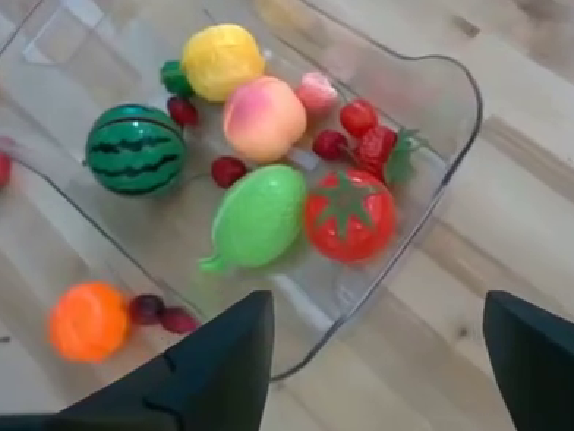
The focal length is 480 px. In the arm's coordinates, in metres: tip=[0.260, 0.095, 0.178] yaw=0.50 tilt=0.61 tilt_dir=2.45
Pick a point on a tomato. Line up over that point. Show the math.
Tomato: pixel (350, 211)
Where the gripper would land: (444, 322)
Offset right in the picture: about -0.044 m
Offset up in the picture: about 0.058 m
Picture right, in the arm's axes = (cos(yaw), sin(yaw)) = (cos(0.50), sin(0.50)) = (0.878, 0.479)
Picture up, in the arm's axes = (-sin(yaw), cos(yaw)) = (-0.479, 0.878)
Move = offset right * picture right + offset up * picture up = -0.044 * (0.878, 0.479) + 0.058 * (-0.479, 0.878) = (-0.066, 0.030) m
Goal = tip + move = (0.260, 0.095) + (-0.066, 0.030) = (0.194, 0.125) m
Distance to move = sqrt((-0.066)^2 + 0.030^2) = 0.072 m
Lined up before moving (within 0.02 m)? 0.072 >= 0.02, so no
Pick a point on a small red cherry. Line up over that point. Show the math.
Small red cherry: pixel (229, 167)
Where the gripper would land: (444, 322)
Offset right in the picture: about -0.134 m
Offset up in the picture: about 0.101 m
Picture right, in the arm's axes = (cos(yaw), sin(yaw)) = (cos(0.50), sin(0.50)) = (0.878, 0.479)
Picture up, in the arm's axes = (-sin(yaw), cos(yaw)) = (-0.479, 0.878)
Move = offset right * picture right + offset up * picture up = -0.134 * (0.878, 0.479) + 0.101 * (-0.479, 0.878) = (-0.166, 0.024) m
Goal = tip + move = (0.260, 0.095) + (-0.166, 0.024) = (0.094, 0.119) m
Distance to move = sqrt((-0.166)^2 + 0.024^2) = 0.168 m
Lined up before moving (within 0.02 m)? 0.168 >= 0.02, so no
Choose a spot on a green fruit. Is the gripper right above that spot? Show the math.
Green fruit: pixel (255, 225)
Where the gripper would land: (444, 322)
Offset right in the picture: about -0.104 m
Offset up in the picture: about 0.056 m
Picture right, in the arm's axes = (cos(yaw), sin(yaw)) = (cos(0.50), sin(0.50)) = (0.878, 0.479)
Picture up, in the arm's axes = (-sin(yaw), cos(yaw)) = (-0.479, 0.878)
Move = offset right * picture right + offset up * picture up = -0.104 * (0.878, 0.479) + 0.056 * (-0.479, 0.878) = (-0.118, -0.001) m
Goal = tip + move = (0.260, 0.095) + (-0.118, -0.001) = (0.142, 0.094) m
Distance to move = sqrt((-0.118)^2 + (-0.001)^2) = 0.118 m
Lined up (within 0.02 m)? 0.118 >= 0.02, so no
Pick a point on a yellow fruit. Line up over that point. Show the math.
Yellow fruit: pixel (223, 60)
Where the gripper would land: (444, 322)
Offset right in the picture: about -0.132 m
Offset up in the picture: about 0.168 m
Picture right, in the arm's axes = (cos(yaw), sin(yaw)) = (cos(0.50), sin(0.50)) = (0.878, 0.479)
Picture up, in the arm's axes = (-sin(yaw), cos(yaw)) = (-0.479, 0.878)
Move = offset right * picture right + offset up * picture up = -0.132 * (0.878, 0.479) + 0.168 * (-0.479, 0.878) = (-0.196, 0.084) m
Goal = tip + move = (0.260, 0.095) + (-0.196, 0.084) = (0.064, 0.179) m
Distance to move = sqrt((-0.196)^2 + 0.084^2) = 0.213 m
Lined up before moving (within 0.02 m)? 0.213 >= 0.02, so no
